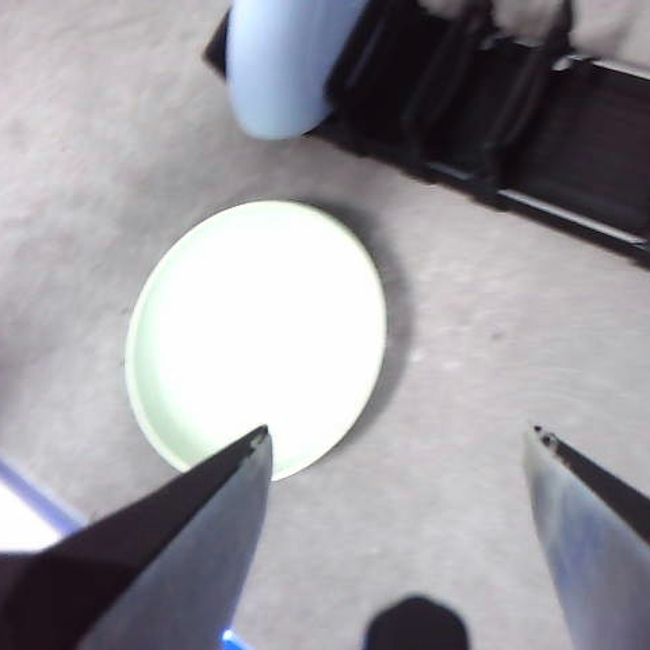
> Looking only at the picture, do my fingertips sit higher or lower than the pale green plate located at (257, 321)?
In the picture, the fingertips appear lower than the pale green plate located at (257, 321).
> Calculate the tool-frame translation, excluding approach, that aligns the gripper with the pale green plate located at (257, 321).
Move the gripper 110 mm left and 89 mm down.
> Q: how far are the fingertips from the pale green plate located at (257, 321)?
335 mm from the fingertips.
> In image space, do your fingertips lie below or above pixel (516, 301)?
In the shot, the fingertips are below pixel (516, 301).
